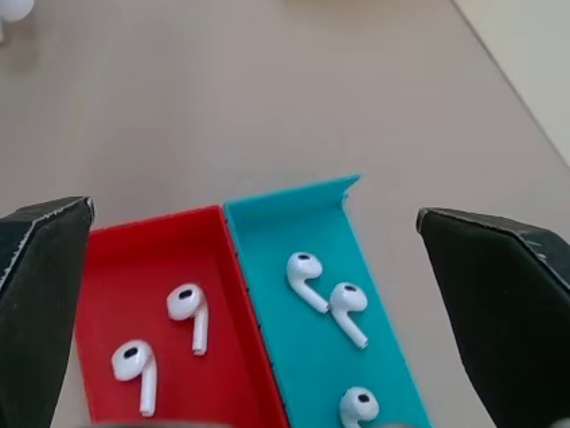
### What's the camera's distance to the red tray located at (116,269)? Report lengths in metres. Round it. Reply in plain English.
Looking through the camera, the red tray located at (116,269) is about 0.23 metres away.

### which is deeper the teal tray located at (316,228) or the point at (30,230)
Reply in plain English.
Comparing the teal tray located at (316,228) with the point at (30,230), the object at greater depth is the teal tray located at (316,228).

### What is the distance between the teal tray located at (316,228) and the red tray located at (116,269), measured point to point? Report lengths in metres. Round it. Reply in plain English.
Going straight from the teal tray located at (316,228) to the red tray located at (116,269) covers 0.10 metres.

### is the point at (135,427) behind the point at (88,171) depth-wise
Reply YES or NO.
NO

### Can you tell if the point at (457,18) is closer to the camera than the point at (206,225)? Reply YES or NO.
NO

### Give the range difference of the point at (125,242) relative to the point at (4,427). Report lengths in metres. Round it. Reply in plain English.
The camera's distance to the point at (125,242) is greater than its distance to the point at (4,427) by 0.17 metres.

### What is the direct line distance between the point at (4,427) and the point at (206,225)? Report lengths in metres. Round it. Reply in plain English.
The Euclidean distance from the point at (4,427) to the point at (206,225) measures 0.18 metres.

